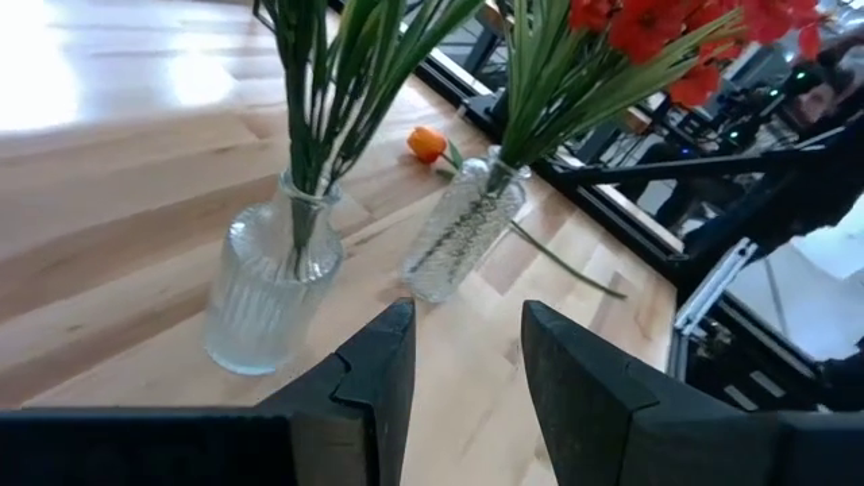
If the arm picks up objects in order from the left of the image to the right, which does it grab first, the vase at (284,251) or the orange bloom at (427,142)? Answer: The vase.
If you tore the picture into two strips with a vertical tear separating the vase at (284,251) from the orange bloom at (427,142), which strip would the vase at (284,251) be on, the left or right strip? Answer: Left.
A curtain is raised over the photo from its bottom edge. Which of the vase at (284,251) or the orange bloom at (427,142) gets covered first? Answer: The vase.
